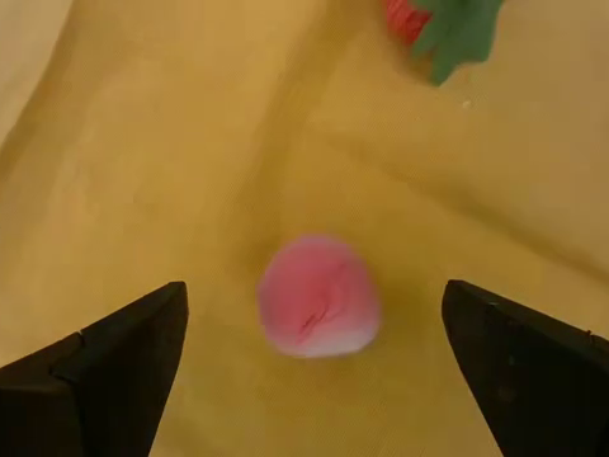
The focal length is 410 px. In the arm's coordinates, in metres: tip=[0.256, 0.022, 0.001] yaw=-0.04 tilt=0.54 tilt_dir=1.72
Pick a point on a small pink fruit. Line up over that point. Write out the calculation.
Small pink fruit: at (319, 296)
Going straight down, the gripper lands at: (307, 304)
Offset right in the picture ~ 0.003 m
Offset up in the picture ~ 0.002 m
Picture right, in the arm's axes = (cos(yaw), sin(yaw)) = (cos(-0.04), sin(-0.04)) = (0.999, -0.040)
Picture up, in the arm's axes = (-sin(yaw), cos(yaw)) = (0.040, 0.999)
Move = offset right * picture right + offset up * picture up = 0.003 * (0.999, -0.040) + 0.002 * (0.040, 0.999) = (0.003, 0.002) m
Target = tip + move = (0.256, 0.022) + (0.003, 0.002) = (0.259, 0.024) m
Distance to move = sqrt(0.003**2 + 0.002**2) = 0.004 m
Lined up before the move (within 0.02 m)? 0.004 < 0.02, so yes
